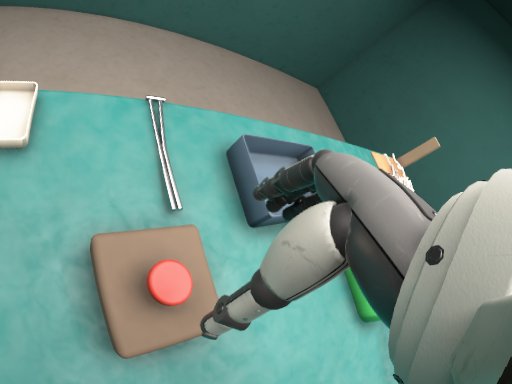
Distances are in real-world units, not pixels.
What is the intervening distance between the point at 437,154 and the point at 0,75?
3.562m

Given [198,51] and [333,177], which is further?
[198,51]

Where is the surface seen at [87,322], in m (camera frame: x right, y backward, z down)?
(-0.193, -0.219, 0.150)

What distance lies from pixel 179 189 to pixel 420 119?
110.00 inches

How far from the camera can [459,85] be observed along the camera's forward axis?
188.6 cm

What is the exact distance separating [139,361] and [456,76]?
3.145 meters

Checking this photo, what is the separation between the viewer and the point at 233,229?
416 mm

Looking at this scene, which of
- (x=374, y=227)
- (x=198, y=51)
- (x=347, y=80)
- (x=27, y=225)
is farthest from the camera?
(x=347, y=80)

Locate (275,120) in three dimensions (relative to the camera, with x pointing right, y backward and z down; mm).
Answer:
(168, -2128, -618)

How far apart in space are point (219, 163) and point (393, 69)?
115.60 inches

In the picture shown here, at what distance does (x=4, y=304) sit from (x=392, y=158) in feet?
5.245

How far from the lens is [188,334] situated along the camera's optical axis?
0.246 m

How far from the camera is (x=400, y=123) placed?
245.3 cm

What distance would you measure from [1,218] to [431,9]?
3650 mm

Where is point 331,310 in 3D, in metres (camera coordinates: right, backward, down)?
(0.158, -0.476, 0.248)

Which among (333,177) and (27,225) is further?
(27,225)

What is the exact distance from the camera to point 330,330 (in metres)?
0.449

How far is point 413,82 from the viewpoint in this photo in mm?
2277

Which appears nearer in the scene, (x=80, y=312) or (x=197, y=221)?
(x=80, y=312)

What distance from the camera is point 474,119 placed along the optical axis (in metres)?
1.817

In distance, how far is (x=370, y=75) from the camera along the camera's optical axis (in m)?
2.660

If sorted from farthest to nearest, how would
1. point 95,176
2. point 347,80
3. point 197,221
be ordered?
point 347,80 → point 197,221 → point 95,176

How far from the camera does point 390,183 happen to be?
0.074 m
